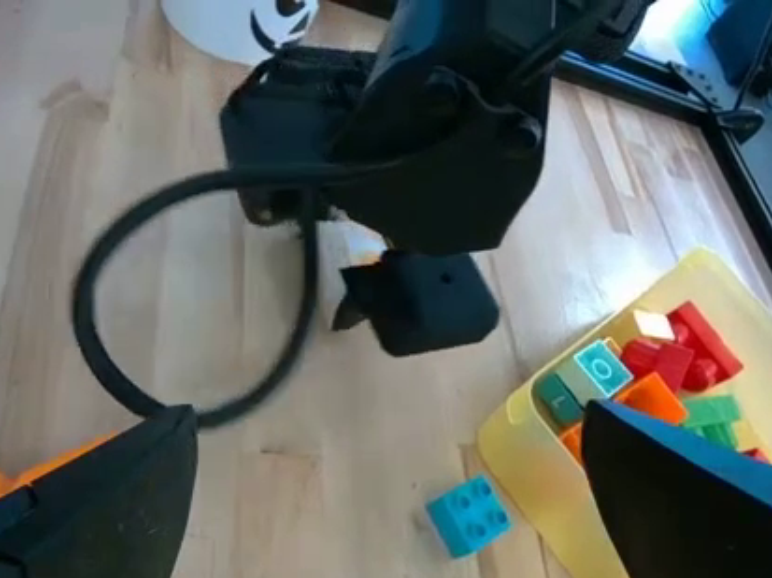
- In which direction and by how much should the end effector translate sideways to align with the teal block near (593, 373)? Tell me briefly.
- Should be 5.5 inches to the right.
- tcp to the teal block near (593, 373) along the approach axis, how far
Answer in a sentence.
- That'd be 9.6 inches.
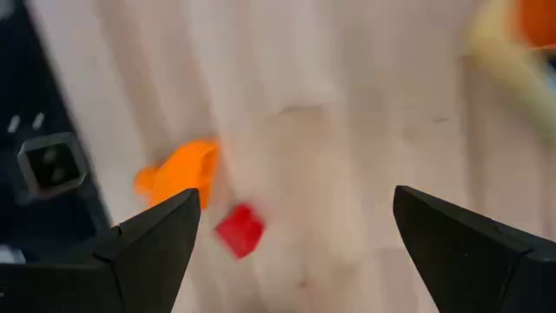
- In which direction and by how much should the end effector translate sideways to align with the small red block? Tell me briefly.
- Should be 1.5 inches to the left.
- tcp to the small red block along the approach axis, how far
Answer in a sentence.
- That'd be 3.5 inches.
